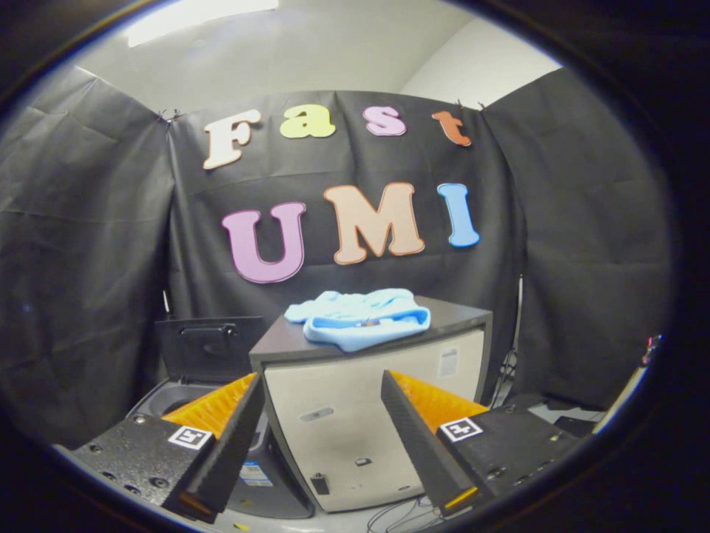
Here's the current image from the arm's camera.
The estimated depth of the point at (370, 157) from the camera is 0.836 m.
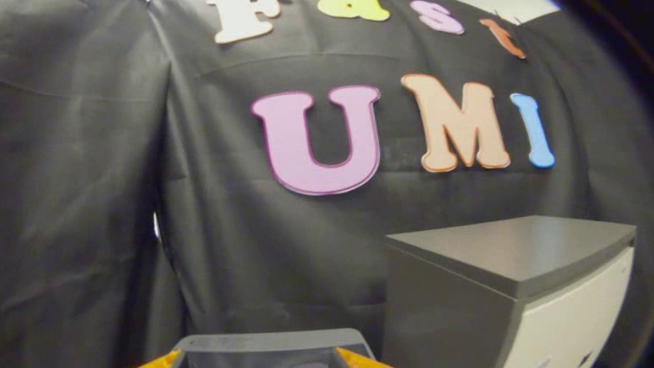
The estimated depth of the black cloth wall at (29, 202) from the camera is 0.231 m.
